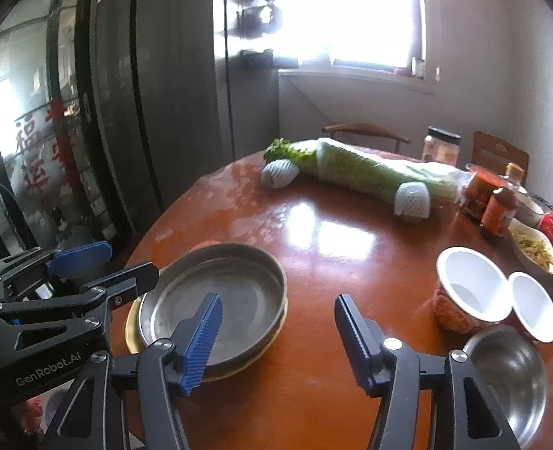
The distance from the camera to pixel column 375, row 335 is 0.081 m.
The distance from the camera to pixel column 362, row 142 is 1.250 m.
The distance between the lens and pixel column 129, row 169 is 1.182 m.
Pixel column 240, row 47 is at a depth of 0.786 m.
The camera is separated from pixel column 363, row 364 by 0.070 m.
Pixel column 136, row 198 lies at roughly 1.306 m from the camera.
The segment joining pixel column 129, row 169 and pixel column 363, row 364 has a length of 1.488 m.
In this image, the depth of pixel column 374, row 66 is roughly 1.058 m.
